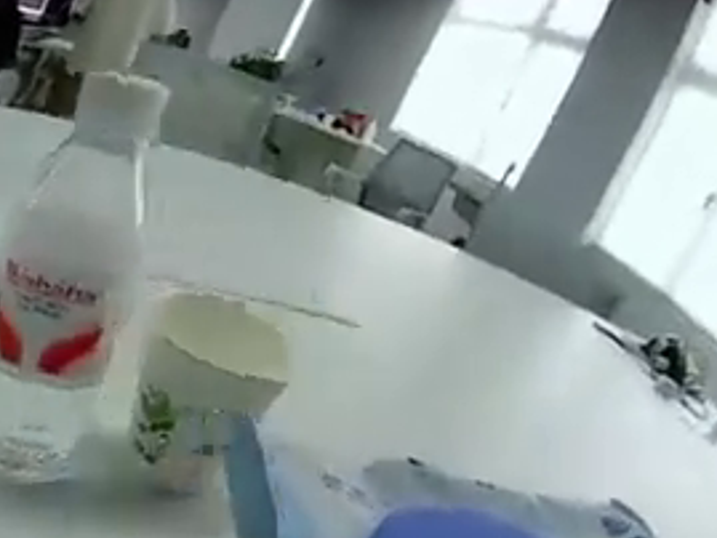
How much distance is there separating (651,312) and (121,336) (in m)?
2.564

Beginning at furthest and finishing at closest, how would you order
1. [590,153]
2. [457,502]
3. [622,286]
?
[590,153], [622,286], [457,502]

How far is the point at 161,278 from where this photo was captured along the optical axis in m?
0.463

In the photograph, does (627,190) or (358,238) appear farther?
(627,190)

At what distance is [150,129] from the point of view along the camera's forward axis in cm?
18.6

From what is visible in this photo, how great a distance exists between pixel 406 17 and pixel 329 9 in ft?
5.634

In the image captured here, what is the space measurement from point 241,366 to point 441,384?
316mm

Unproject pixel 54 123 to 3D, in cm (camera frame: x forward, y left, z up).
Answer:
(84.3, 49.6, 27.5)

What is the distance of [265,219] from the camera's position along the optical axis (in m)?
0.776

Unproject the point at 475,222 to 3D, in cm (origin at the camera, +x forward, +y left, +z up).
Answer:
(314.4, -66.1, 28.0)

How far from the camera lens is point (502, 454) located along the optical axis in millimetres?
456

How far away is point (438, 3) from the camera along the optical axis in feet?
15.354

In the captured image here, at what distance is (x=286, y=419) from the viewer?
353 millimetres

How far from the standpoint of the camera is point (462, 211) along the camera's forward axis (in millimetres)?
3198

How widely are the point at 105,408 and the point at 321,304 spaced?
311 millimetres

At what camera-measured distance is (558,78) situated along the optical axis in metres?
3.331

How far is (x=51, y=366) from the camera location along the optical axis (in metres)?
0.186

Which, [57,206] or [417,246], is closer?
[57,206]

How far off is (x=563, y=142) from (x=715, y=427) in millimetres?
2261

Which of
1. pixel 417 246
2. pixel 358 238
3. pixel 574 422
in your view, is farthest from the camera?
pixel 417 246

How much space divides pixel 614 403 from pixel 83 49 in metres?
2.600

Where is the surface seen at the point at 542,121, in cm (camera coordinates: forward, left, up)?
(338.0, -117.2, 97.7)

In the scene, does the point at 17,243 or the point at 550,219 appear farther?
the point at 550,219
